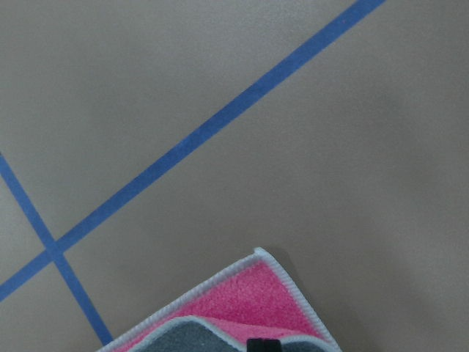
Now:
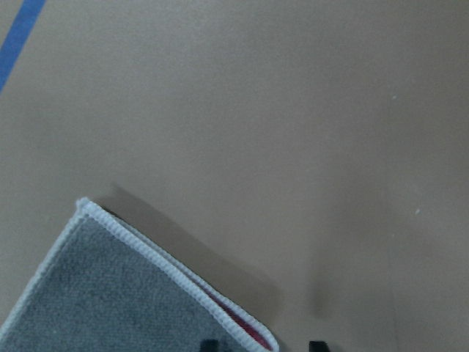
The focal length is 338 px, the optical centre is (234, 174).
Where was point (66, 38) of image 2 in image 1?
[279, 118]
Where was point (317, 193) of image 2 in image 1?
[438, 314]
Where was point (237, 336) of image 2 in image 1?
out of view
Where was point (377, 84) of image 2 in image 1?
out of view
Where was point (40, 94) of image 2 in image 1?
[241, 151]
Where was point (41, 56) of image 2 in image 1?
[254, 124]
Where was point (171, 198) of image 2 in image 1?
[315, 269]
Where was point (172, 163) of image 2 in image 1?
[326, 243]
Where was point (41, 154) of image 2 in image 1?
[222, 194]
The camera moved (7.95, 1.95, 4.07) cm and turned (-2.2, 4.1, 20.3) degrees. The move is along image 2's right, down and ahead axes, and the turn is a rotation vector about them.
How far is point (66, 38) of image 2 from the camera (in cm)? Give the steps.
In image 1: (279, 118)
Lens distortion: small
With the camera's turn undone = (279, 118) rotated by (2.2, -4.1, -20.3) degrees = (231, 97)
Shift in x = 231 - 66 = 165 px
Pixels from centre = 231 - 234 = -3 px
Depth = (focal length * move right - pixels from centre * move ahead) / shift = (338 * 7.95 - (-3) * 4.07) / 165 = (2687.1 - (-12.21)) / 165 = 2699.31 / 165 = 16.4 cm
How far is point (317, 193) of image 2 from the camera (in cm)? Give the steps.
In image 1: (438, 314)
Lens distortion: small
With the camera's turn undone = (438, 314) rotated by (2.2, -4.1, -20.3) degrees = (436, 223)
Shift in x = 436 - 317 = 119 px
Pixels from centre = 436 - 234 = 202 px
Depth = (focal length * move right - pixels from centre * move ahead) / shift = (338 * 7.95 - 202 * 4.07) / 119 = (2687.1 - 822.14) / 119 = 1864.96 / 119 = 15.7 cm
